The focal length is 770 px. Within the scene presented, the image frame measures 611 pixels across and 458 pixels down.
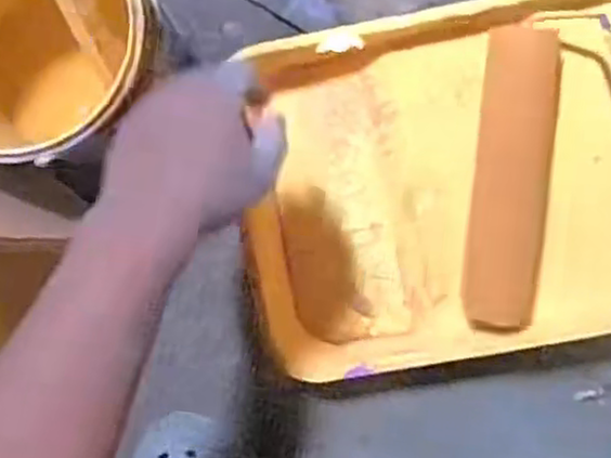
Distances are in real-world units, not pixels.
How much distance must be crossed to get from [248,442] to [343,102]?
12.62 inches

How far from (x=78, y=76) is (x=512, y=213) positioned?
1.282 feet

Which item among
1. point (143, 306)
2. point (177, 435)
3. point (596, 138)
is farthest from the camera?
point (177, 435)

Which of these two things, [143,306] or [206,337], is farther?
[206,337]

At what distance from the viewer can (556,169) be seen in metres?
0.64

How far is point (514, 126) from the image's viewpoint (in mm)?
635

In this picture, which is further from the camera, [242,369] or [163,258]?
[242,369]

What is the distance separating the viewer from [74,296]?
385 mm

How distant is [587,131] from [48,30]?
0.51 m

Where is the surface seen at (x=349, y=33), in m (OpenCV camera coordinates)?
(0.037, -0.166, 0.643)

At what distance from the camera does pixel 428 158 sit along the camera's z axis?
0.66 meters

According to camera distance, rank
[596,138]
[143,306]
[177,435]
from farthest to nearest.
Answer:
[177,435] > [596,138] > [143,306]

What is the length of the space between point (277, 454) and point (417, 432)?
0.13 m

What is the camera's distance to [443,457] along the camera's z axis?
743mm

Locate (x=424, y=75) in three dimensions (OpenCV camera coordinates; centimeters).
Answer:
(10.1, -13.1, 65.0)

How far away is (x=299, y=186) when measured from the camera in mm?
704

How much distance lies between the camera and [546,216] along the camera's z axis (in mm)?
647

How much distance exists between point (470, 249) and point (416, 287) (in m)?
0.06

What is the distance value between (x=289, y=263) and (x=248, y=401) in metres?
0.13

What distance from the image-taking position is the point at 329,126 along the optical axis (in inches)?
27.05

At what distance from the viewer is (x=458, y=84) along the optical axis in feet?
2.10

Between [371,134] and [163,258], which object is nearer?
[163,258]

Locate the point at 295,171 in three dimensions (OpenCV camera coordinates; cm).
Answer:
(-0.9, -5.3, 70.2)
